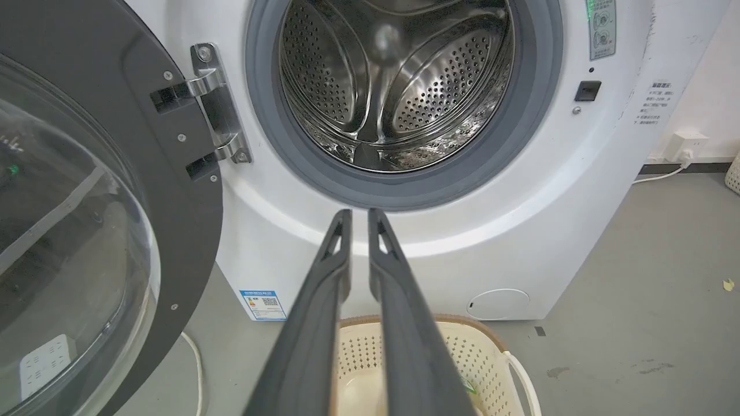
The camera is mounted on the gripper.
camera to the spot at [439, 260] distance pls
Give it in centimetres. Answer in a sentence.
That's 45 centimetres.
Of the spot at [334, 199] and the spot at [206, 186], which has the smaller depth? Tell me briefly.
The spot at [206, 186], I think.
Distance of the spot at [346, 353] from the lens? Give it in centimetres. Tell me briefly.
Depth: 49 centimetres.
Could you estimate how far the spot at [461, 211] is from the camera? Give it in centimetres. Tell me briefly.
Depth: 41 centimetres.
Estimate depth: the spot at [118, 91]. Give it in centimetres. Tell me briefly.
22 centimetres.
Quick one: depth of the spot at [150, 93]? Give it in centimetres. Answer in a sentence.
It's about 24 centimetres away.
In the actual world, the spot at [118, 91] is how far from the spot at [346, 353]? Give it in centimetres. Tell me briefly.
Roughly 48 centimetres.
